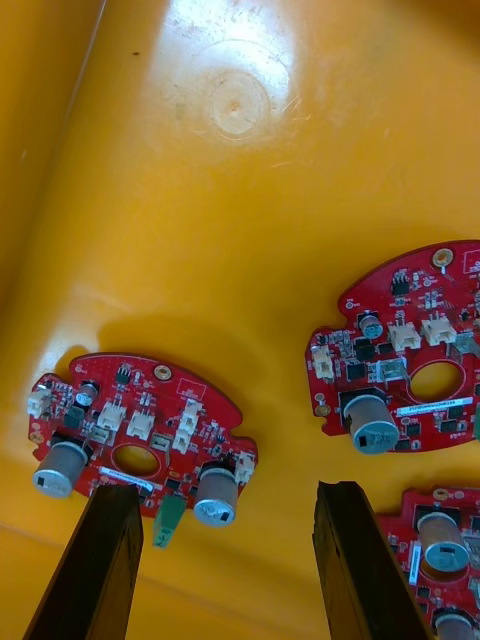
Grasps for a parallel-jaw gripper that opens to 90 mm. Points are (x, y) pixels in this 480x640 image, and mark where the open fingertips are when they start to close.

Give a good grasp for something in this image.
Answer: [[123, 441], [134, 387]]

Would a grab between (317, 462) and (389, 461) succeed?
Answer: No

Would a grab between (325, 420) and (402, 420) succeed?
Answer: Yes

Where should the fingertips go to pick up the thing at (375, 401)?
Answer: [[316, 430], [418, 396]]

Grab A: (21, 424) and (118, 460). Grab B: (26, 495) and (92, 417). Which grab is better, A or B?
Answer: B

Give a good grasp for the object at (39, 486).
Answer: [[14, 445], [109, 476]]

